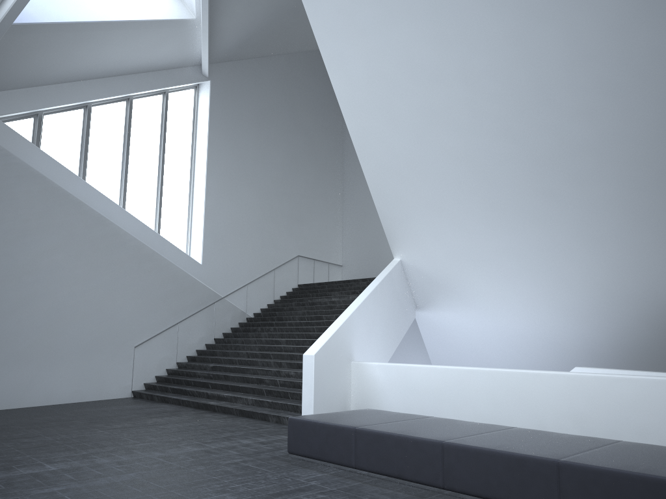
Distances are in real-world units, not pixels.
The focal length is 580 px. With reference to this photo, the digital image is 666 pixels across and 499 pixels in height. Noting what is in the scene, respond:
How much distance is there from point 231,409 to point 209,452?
3.82 meters

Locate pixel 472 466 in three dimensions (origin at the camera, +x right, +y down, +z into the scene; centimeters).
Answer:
(127, 198, 526)

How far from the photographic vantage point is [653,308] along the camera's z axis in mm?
10920

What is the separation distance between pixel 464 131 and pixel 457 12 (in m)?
2.36

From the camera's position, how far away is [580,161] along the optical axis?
31.2ft

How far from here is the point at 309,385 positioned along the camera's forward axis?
10.00 metres

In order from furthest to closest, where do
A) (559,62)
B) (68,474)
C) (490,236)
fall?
(490,236) > (559,62) > (68,474)

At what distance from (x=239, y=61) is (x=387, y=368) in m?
12.9

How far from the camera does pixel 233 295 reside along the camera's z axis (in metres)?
18.5

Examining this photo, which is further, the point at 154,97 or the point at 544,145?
the point at 154,97

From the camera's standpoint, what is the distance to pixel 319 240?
23303 mm

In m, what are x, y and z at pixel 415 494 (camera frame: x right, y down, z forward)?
(0.81, 2.42, 5.71)

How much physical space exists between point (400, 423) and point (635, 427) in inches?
138

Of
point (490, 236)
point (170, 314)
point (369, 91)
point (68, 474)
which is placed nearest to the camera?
point (68, 474)

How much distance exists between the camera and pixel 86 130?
14.7 meters

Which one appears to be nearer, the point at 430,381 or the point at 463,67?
the point at 463,67

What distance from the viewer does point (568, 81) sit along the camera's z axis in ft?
28.1

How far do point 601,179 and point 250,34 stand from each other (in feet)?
41.3

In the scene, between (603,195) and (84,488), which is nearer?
(84,488)

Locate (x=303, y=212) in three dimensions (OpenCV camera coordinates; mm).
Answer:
(-1149, -1452, 22393)

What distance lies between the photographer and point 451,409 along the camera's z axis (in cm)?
991

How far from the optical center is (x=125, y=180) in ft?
51.4

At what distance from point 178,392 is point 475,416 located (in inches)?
295
